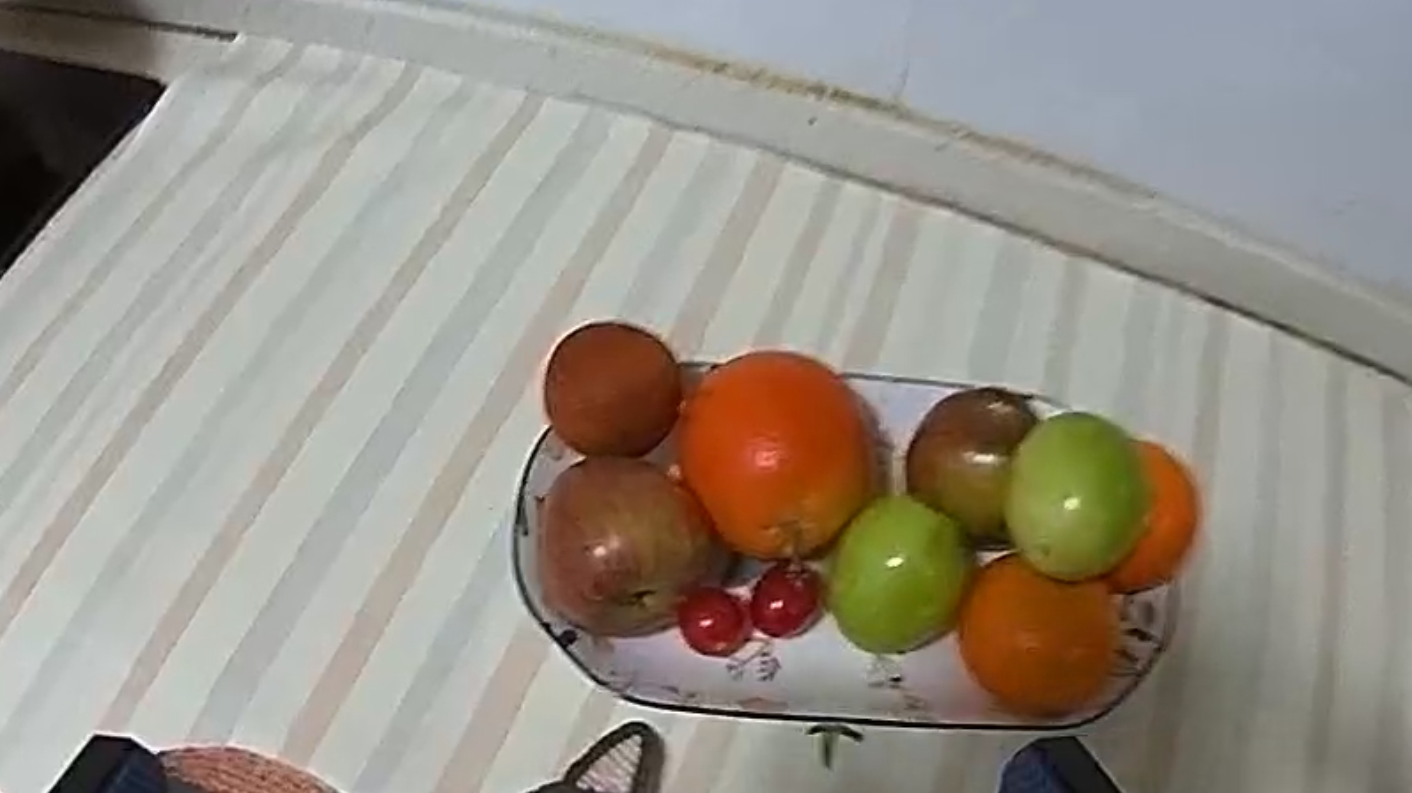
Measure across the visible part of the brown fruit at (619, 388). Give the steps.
Real size ~ 5.3 cm
Endpoints: (543, 388), (681, 388)
Size in the image = 681 - 543 = 138 px
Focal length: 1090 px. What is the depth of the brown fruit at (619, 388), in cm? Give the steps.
Distance = focal length * real size / size in the image = 1090 * 5.3 / 138 = 41.9 cm
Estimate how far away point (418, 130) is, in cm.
59.7
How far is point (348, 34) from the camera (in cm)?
62.9
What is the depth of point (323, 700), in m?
0.417
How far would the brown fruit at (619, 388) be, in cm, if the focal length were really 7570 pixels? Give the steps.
Distance = focal length * real size / size in the image = 7570 * 5.3 / 138 = 290.7 cm
